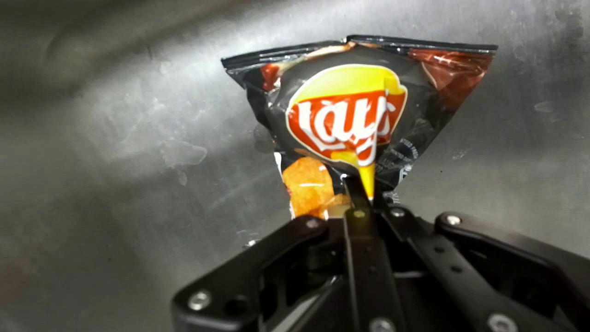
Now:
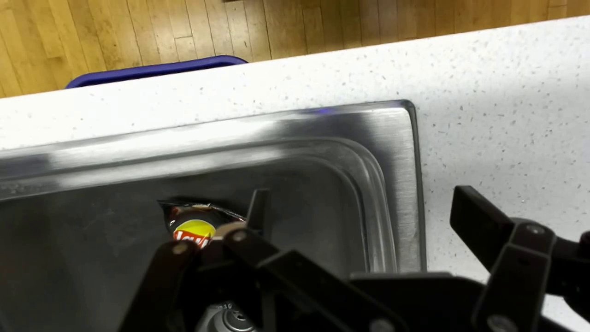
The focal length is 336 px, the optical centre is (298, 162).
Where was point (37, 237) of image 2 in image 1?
[40, 149]
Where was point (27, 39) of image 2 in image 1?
hidden
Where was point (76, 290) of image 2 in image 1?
[133, 248]
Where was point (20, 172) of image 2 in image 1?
out of view
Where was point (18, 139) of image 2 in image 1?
out of view
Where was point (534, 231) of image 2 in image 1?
on the gripper
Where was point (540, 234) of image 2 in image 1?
on the gripper
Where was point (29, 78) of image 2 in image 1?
hidden
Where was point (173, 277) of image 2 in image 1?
on the gripper
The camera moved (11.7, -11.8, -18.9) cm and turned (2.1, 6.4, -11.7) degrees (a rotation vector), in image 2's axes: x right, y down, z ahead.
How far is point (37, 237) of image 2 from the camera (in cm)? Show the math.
Same point in image 1: (40, 149)
Lens distortion: small
Without the rotation = (40, 149) rotated by (-2.1, -6.4, 11.7) degrees = (-16, 99)
Disparity in y = 99 − 237 = -138 px
Pixels from centre = 99 − 162 = -63 px
Depth = (focal length × move down − pixels from centre × move ahead) ÷ disparity = (336 × (-11.8) − (-63) × (-18.9)) ÷ (-138) = (-3964.8 − 1190.7) ÷ (-138) = -5155.5 ÷ (-138) = 37.4 cm
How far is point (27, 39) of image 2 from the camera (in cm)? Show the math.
Same point in image 1: hidden, so can't triangulate
Depth by eye ≈ 107.9 cm
